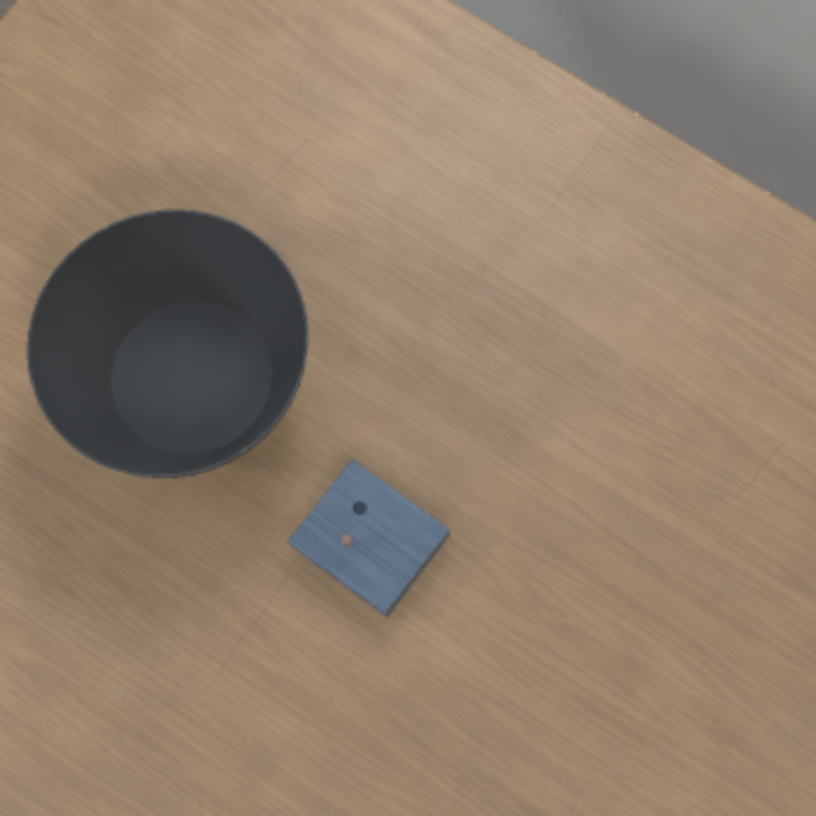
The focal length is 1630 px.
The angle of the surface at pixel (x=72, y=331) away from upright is 25 deg.
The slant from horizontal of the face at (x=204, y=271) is 62 deg.
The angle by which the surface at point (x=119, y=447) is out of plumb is 27 deg.
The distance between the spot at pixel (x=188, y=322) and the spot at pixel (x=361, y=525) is 15.5cm.
